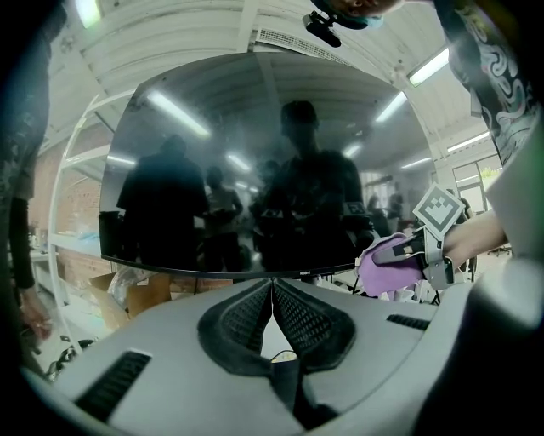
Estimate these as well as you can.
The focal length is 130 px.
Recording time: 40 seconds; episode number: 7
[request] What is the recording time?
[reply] 40 seconds
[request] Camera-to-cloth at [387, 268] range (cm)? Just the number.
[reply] 19.5
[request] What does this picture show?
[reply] A wide-angle view from a gripper camera shows a large dark screen reflecting people and ceiling lights, with a hand holding something purple to its right.
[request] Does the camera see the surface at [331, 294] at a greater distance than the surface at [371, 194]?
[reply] no
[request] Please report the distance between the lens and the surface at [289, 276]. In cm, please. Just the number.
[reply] 26.2
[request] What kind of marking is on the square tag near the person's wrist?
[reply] A blocky grey and white pattern
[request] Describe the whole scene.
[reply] A large, glossy black screen fills the middle of the view, reflecting several people and bright ceiling lights. Black gripper fingers are in front of it at the bottom, and a person on the right holds a purple item near the screen's lower corner. Around them is a bright room with white shelving and an open cardboard box on the left.
